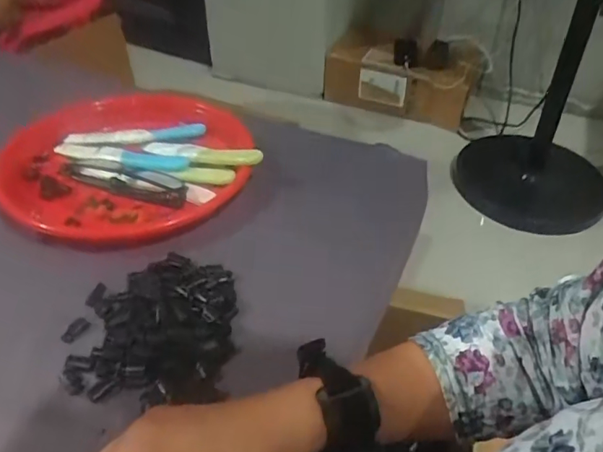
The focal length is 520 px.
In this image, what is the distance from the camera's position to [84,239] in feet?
1.62

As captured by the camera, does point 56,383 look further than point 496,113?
No

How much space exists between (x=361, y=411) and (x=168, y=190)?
1.050 ft

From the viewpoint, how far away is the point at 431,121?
6.175ft

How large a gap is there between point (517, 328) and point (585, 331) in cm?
5.0

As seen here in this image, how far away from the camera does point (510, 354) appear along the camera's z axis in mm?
340

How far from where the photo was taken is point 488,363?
0.34m

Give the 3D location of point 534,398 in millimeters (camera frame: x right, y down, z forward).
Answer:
(156, 115, 338)

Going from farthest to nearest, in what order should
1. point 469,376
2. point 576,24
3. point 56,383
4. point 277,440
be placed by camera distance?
point 576,24
point 56,383
point 469,376
point 277,440

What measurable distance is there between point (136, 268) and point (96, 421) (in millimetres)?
137

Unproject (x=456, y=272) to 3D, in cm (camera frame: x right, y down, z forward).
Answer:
(40.8, 12.2, 133.9)

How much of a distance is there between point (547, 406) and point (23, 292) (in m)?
0.42

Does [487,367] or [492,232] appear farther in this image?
[492,232]

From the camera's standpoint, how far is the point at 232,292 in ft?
1.51

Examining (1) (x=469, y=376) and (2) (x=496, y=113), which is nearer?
(1) (x=469, y=376)

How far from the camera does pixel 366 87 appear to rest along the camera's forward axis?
5.898 ft

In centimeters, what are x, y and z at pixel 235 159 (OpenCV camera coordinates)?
(-7.1, -7.1, 56.8)

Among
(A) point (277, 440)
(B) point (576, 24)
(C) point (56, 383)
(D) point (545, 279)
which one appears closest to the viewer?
(A) point (277, 440)

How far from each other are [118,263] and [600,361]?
1.276ft

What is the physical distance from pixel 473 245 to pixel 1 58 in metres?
1.07

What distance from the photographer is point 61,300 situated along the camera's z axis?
44.5 centimetres

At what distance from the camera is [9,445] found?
1.184ft

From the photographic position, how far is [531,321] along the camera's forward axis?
13.72 inches
